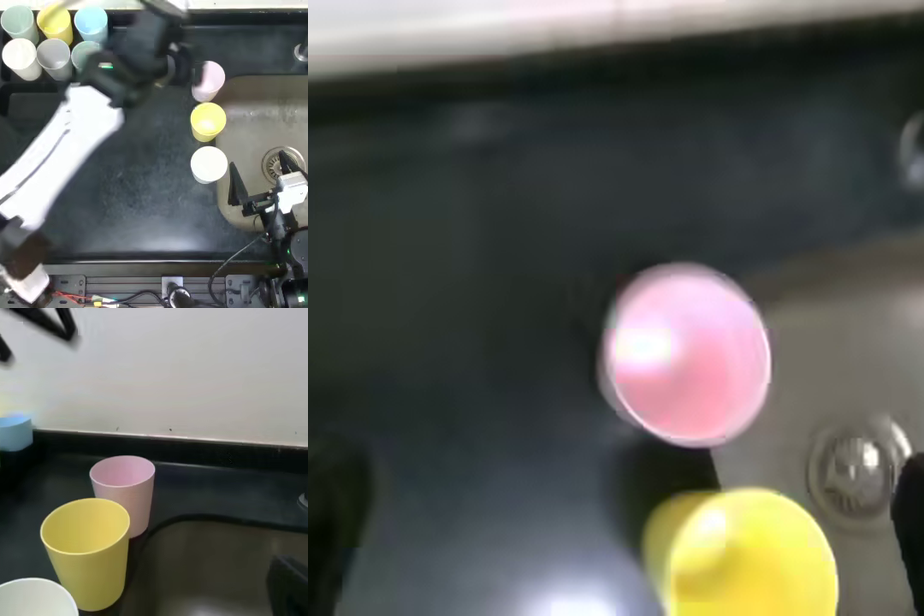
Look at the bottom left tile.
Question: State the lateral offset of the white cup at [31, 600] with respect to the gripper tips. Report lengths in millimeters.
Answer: 91 millimeters left

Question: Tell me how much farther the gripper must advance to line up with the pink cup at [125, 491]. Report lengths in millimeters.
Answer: 175 millimeters

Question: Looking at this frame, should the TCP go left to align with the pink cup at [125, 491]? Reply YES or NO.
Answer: YES

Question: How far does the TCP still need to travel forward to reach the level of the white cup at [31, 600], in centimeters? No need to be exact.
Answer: 6 centimeters

